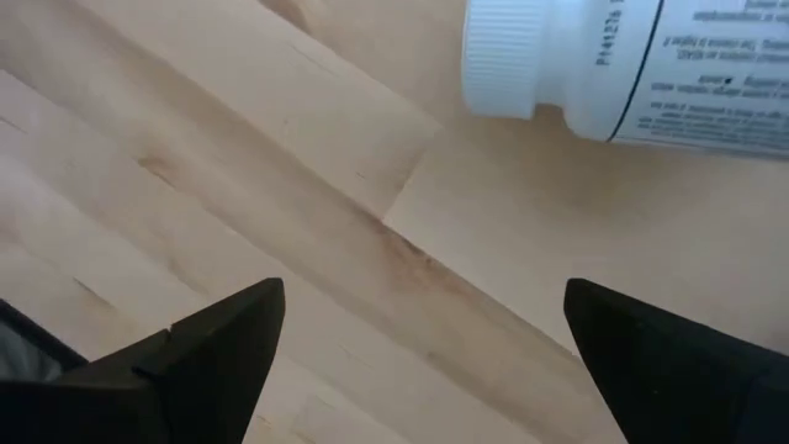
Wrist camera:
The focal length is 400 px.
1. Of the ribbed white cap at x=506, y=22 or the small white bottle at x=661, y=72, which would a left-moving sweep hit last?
the ribbed white cap
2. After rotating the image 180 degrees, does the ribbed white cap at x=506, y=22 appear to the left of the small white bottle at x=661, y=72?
no
